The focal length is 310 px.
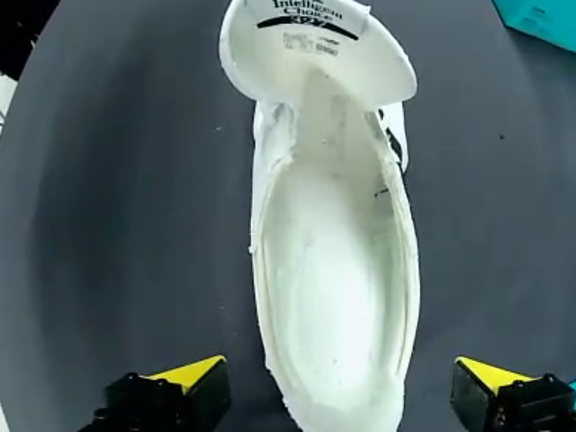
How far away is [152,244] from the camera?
0.233 m

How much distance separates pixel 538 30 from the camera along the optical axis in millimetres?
239

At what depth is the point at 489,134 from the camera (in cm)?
23.1

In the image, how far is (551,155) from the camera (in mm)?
224

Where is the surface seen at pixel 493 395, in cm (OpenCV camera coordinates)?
(5.6, 5.0, 6.2)

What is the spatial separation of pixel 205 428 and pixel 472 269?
8.58 inches

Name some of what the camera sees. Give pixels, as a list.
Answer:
- soft white shoe [334,257]

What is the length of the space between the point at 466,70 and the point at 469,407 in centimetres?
29.2

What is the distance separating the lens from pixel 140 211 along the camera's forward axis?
239mm

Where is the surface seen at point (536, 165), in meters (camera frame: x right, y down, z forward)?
(0.229, -0.056, 0.223)

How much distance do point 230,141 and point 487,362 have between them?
0.907 feet

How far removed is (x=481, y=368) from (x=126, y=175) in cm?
27.8

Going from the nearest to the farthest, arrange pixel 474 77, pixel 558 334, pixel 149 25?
1. pixel 558 334
2. pixel 474 77
3. pixel 149 25

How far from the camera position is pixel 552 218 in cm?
21.2

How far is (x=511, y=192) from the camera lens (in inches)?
8.65

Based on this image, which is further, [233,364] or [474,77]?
[474,77]

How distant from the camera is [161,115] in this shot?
0.836 feet

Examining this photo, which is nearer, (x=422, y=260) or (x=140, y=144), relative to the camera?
(x=422, y=260)
